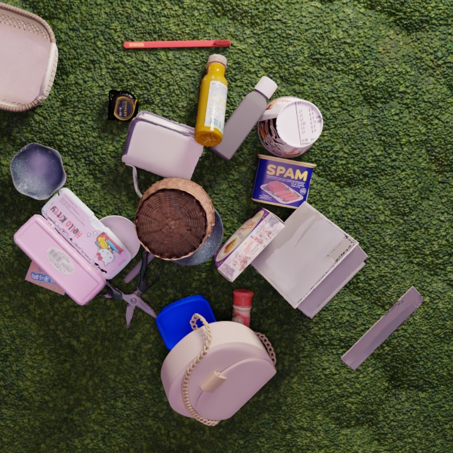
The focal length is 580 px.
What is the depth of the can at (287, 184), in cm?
115.8
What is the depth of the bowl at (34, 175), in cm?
115.2
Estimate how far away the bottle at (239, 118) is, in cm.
112.9
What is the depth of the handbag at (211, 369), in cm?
115.4
